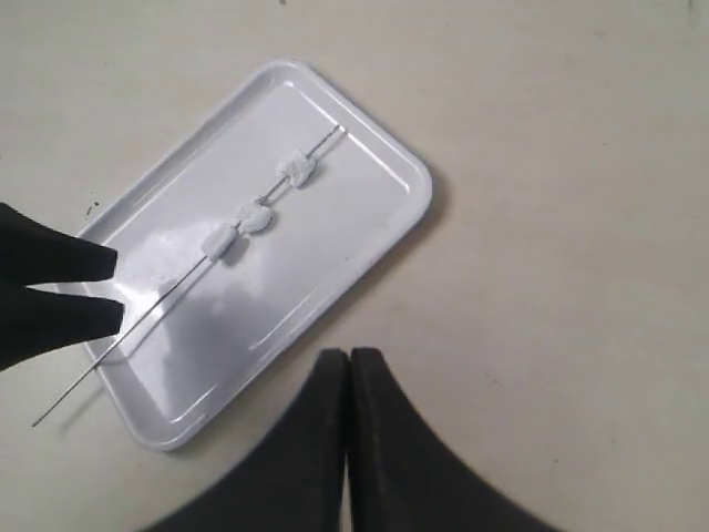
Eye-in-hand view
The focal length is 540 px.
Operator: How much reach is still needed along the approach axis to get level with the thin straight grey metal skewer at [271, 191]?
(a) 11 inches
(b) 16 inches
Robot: a
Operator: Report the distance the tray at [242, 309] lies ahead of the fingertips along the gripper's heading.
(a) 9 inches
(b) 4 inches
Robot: a
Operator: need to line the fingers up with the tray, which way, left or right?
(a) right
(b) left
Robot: b
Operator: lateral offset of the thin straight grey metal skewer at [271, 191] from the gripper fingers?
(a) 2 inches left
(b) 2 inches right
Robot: a
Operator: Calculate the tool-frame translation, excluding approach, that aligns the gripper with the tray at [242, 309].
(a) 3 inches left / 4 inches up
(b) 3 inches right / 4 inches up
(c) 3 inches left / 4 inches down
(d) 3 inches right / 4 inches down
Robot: c
